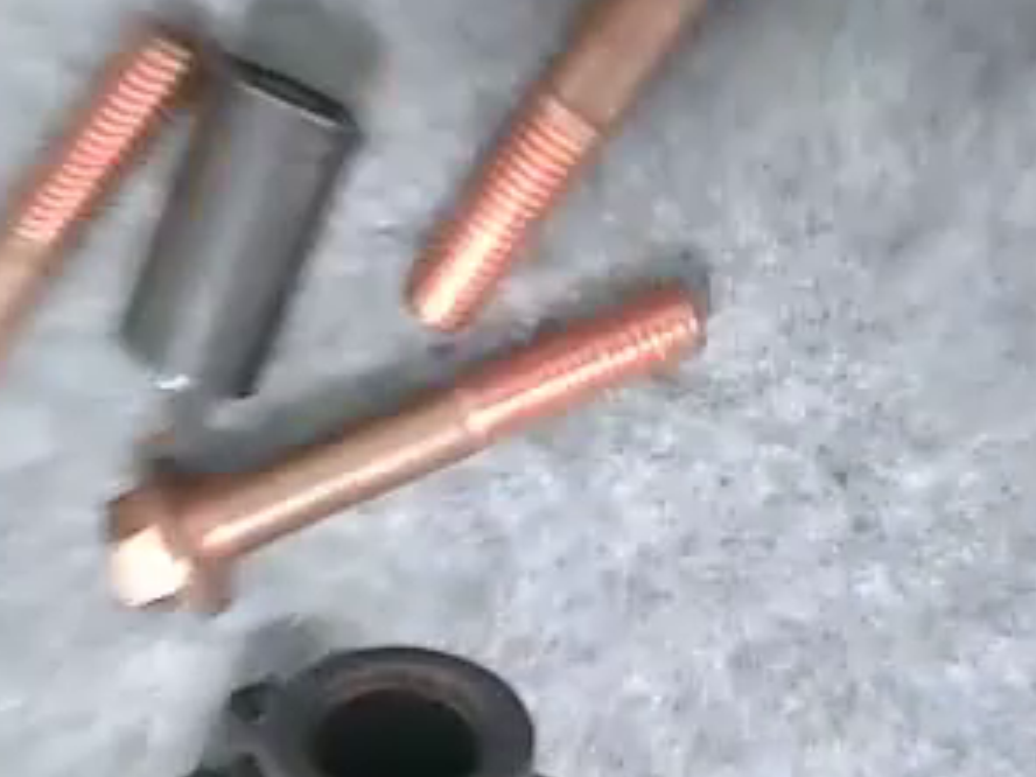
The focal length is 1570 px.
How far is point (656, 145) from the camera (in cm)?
18.1
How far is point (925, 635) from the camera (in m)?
0.20
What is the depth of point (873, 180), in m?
0.18
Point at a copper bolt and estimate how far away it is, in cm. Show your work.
Position in the image: (180, 530)
Edges: (112, 580), (662, 287)
Apparent size = sqrt((662 - 112)^2 + (580 - 287)^2) = 623 px
Physical size ≈ 7.4 cm
Distance from the camera = focal length * physical size / apparent size = 1570 * 7.4 / 623 = 18.6 cm
